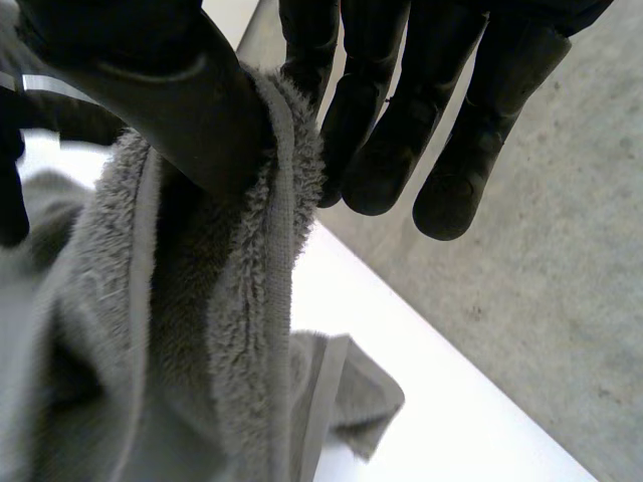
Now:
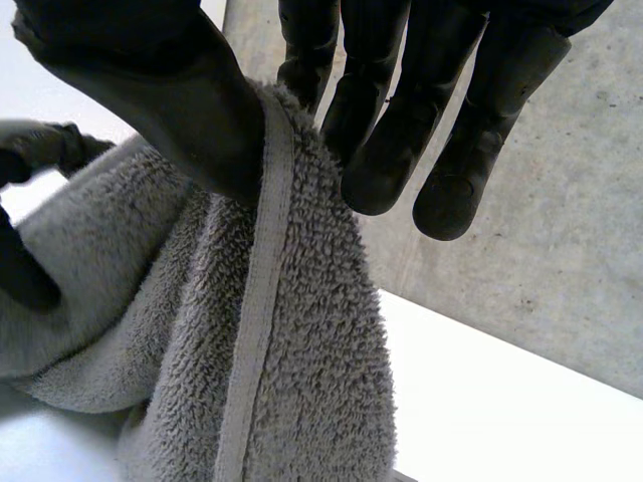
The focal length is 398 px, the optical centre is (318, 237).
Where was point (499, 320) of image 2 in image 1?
[447, 318]
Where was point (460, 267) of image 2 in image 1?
[431, 259]
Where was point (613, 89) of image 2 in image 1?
[638, 141]
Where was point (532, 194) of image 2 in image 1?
[522, 215]
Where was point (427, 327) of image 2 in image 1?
[379, 302]
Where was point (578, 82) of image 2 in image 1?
[609, 122]
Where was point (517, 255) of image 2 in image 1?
[486, 266]
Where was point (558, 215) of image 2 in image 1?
[537, 242]
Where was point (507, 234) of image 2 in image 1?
[485, 244]
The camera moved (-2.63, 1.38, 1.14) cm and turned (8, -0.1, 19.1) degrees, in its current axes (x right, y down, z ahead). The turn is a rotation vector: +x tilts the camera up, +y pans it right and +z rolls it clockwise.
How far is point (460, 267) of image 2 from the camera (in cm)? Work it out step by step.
Match in image 1: (431, 259)
Lens distortion: small
Corrected for the turn = (431, 259) rotated by (-8, 0.1, -19.1) degrees = (443, 275)
Parallax in x = 443 - 460 = -17 px
Pixels from centre = 443 - 318 = 125 px
Depth = (focal length * move right - pixels from centre * move ahead) / parallax = (398 * (-2.63) - 125 * 1.14) / (-17) = (-1046.74 - 142.5) / (-17) = -1189.24 / (-17) = 70.0 cm
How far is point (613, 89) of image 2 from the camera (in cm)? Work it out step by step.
Match in image 1: (638, 141)
Lens distortion: small
Corrected for the turn = (638, 141) rotated by (-8, 0.1, -19.1) degrees = (588, 102)
Parallax in x = 588 - 613 = -25 px
Pixels from centre = 588 - 318 = 270 px
Depth = (focal length * move right - pixels from centre * move ahead) / parallax = (398 * (-2.63) - 270 * 1.14) / (-25) = (-1046.74 - 307.8) / (-25) = -1354.54 / (-25) = 54.2 cm
